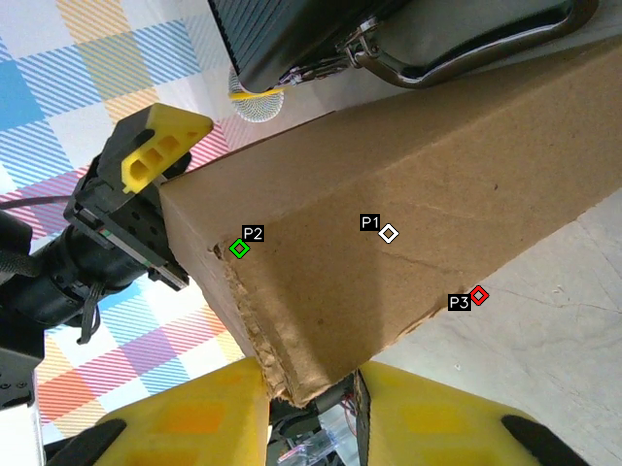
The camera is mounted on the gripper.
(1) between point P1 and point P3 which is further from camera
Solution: Point P3
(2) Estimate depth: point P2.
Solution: Approximately 70 millimeters
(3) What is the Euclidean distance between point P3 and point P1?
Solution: Approximately 177 millimeters
